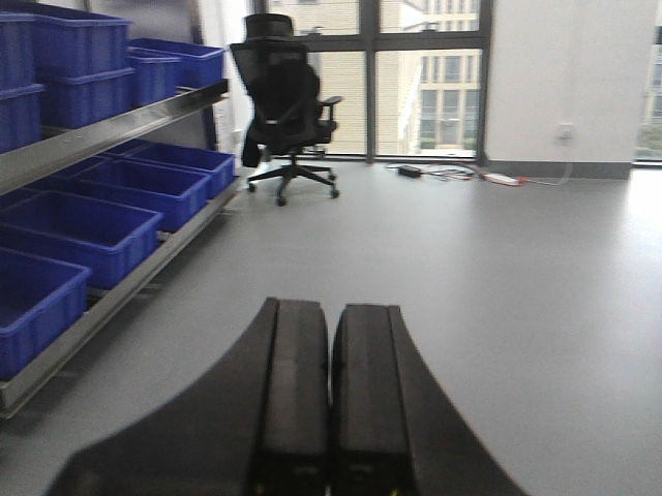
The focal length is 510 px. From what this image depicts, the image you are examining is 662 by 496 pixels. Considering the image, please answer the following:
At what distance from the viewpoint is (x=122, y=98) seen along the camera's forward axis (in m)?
1.81

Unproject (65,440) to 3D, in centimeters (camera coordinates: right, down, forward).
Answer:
(-67.6, 57.1, 136.8)

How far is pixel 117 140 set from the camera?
176.3 cm

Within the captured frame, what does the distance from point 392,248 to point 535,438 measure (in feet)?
4.06

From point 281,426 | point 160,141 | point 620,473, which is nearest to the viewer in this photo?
point 281,426

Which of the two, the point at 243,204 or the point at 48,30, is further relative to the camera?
the point at 243,204

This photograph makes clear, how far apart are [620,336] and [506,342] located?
382 mm

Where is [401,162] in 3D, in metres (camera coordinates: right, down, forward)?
(0.611, -0.475, 3.875)

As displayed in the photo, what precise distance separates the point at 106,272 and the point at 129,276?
12.4 cm

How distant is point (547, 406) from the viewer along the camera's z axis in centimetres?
144.1

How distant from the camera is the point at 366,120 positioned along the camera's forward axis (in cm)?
385.3

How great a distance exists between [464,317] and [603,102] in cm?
215.5

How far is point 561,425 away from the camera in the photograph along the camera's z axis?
4.510 ft

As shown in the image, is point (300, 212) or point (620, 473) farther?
point (300, 212)

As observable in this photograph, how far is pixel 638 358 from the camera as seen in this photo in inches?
64.12

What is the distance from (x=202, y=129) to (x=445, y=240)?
1.49 meters

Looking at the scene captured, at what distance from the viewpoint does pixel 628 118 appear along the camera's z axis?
3237 mm

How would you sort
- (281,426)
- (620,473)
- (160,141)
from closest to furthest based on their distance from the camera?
(281,426)
(620,473)
(160,141)

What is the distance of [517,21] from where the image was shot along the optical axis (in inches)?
127.36

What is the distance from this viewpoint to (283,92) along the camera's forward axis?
3.04 metres

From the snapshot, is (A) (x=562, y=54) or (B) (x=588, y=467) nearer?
(B) (x=588, y=467)

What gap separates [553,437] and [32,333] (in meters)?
1.40

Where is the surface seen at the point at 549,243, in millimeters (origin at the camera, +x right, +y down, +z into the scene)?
(1088, 85, 2459)
